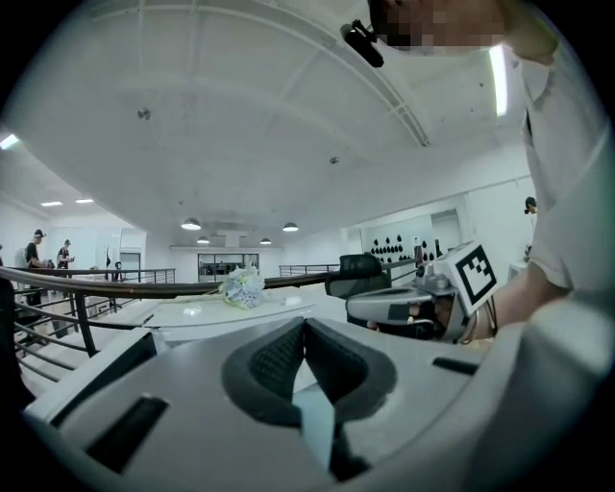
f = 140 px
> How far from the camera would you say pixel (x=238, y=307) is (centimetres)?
28.9 centimetres.
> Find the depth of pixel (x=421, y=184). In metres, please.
2.557 metres.
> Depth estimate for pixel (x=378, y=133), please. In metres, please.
2.378 metres.
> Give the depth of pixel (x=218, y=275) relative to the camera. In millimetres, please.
5738 millimetres.
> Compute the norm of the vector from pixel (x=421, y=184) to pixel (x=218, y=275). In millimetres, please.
7620 millimetres.
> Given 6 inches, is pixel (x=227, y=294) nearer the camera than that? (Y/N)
N.
